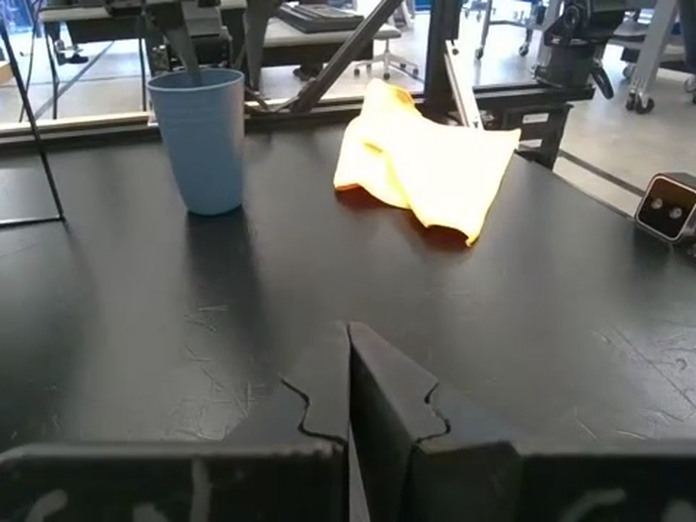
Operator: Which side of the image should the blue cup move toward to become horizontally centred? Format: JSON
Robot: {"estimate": "right"}
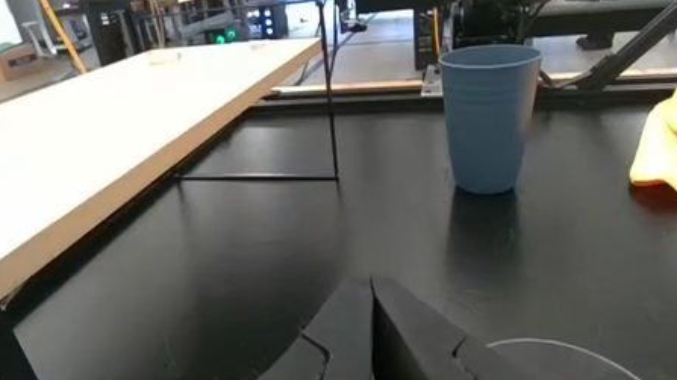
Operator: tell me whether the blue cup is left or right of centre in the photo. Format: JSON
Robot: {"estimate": "right"}
